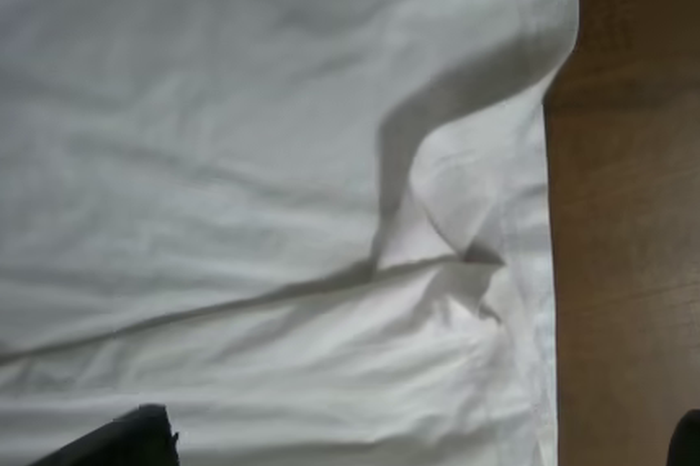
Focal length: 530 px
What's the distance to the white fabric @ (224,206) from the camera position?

Roughly 23.3 centimeters.

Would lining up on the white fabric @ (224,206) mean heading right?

No.

